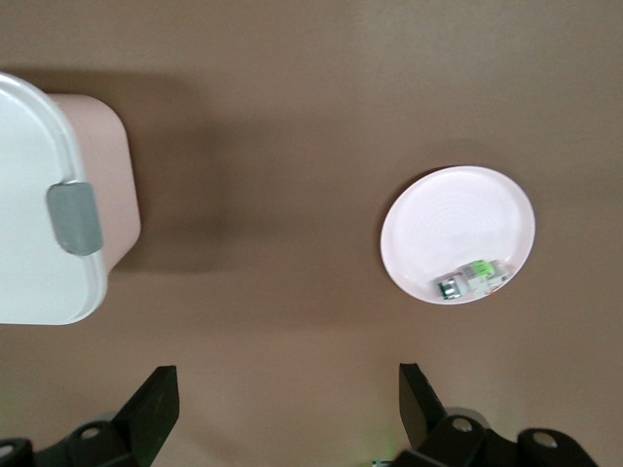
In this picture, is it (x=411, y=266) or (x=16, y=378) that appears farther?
(x=16, y=378)

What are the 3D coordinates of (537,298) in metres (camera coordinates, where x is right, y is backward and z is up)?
(0.303, -0.504, -0.085)

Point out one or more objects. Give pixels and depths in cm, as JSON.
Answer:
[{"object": "green-and-silver small component", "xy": [472, 277], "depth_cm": 46.4}, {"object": "pink plate", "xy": [458, 224], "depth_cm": 46.8}]

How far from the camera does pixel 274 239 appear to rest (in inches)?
19.43

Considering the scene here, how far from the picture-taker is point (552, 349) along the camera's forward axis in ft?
1.752

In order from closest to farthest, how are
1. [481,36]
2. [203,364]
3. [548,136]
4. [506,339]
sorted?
[481,36]
[548,136]
[506,339]
[203,364]

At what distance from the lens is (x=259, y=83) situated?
422mm

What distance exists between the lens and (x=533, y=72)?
401 millimetres

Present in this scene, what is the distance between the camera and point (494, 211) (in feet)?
1.508

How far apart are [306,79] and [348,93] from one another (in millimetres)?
49

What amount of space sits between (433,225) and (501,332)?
0.197 metres

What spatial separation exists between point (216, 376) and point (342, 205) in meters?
0.338

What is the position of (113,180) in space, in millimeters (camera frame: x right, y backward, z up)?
(-214, -401, 59)

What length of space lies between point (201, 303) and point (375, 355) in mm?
265

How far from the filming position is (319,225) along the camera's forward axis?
1.582 ft

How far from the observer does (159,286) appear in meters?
0.530

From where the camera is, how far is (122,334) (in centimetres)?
56.7

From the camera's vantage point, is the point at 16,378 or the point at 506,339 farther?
the point at 16,378
